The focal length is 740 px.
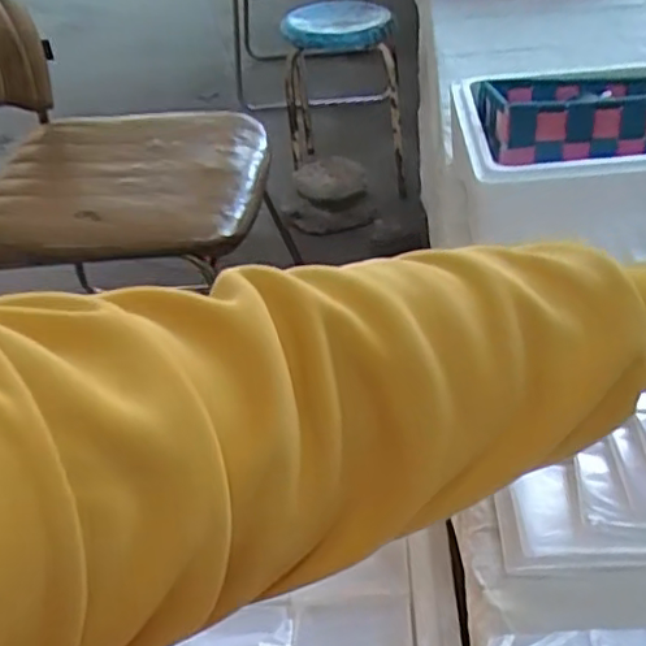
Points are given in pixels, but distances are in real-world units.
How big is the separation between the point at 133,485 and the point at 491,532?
266 millimetres

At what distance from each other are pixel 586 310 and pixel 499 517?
0.492 ft

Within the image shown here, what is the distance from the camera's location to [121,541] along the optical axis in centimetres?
19.6

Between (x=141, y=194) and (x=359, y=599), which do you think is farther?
(x=141, y=194)

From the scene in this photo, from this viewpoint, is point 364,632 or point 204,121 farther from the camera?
point 204,121

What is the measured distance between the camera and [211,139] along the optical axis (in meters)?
1.150

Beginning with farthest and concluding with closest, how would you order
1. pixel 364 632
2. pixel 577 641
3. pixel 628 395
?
1. pixel 364 632
2. pixel 577 641
3. pixel 628 395

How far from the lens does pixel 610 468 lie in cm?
40.7

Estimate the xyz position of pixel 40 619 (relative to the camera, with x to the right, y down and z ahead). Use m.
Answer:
(-0.066, 0.070, 0.184)

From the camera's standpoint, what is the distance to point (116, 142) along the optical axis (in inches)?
44.91

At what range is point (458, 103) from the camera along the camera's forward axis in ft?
2.044

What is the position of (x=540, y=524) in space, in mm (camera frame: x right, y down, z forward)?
(119, 110, 391)

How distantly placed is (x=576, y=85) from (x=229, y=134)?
605 millimetres

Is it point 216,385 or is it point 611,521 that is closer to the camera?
point 216,385

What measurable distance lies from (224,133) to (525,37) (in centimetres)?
46.1

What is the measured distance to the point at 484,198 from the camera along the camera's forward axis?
0.557 metres

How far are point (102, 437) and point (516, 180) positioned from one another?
1.382ft

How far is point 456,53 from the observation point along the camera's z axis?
2.979 feet

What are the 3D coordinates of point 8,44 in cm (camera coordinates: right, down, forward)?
(-47.4, -42.4, 121.7)

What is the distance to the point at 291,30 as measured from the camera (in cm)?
142.2

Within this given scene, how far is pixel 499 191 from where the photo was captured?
55.0 cm

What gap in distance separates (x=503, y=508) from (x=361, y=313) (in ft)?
0.664

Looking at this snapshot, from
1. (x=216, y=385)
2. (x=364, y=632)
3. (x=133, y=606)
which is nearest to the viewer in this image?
(x=133, y=606)
